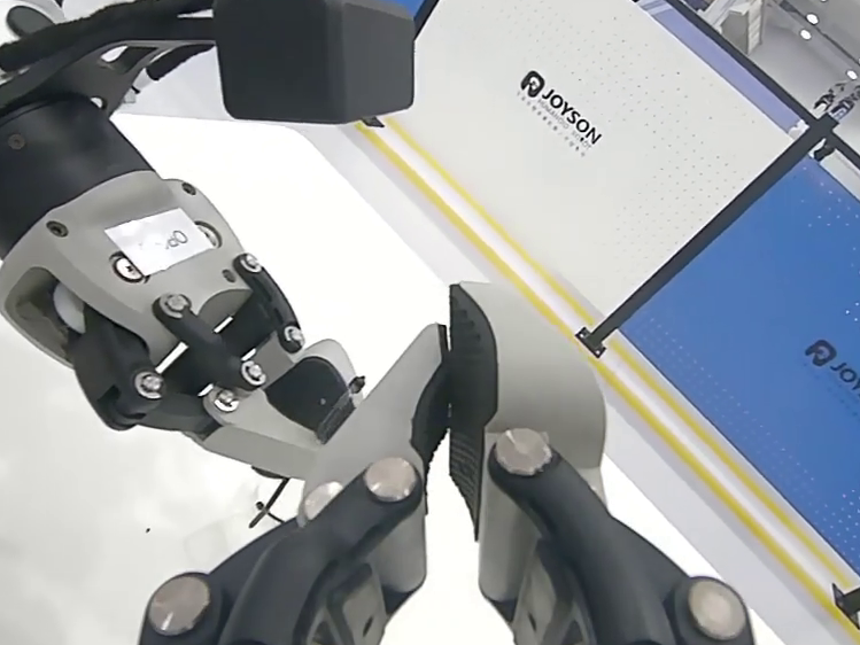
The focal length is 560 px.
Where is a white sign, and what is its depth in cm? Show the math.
Position in the image: (591, 134)
Opposite edges: (440, 3), (696, 229)
Span in the image = sqrt((696 - 440)**2 + (229 - 3)**2) = 341 px
Real span ~ 121.6 cm
Distance from the camera = focal length * real span / span in the image = 560 * 121.6 / 341 = 199.7 cm
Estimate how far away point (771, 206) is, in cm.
184.4
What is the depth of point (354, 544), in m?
0.075
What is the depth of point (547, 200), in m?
2.051
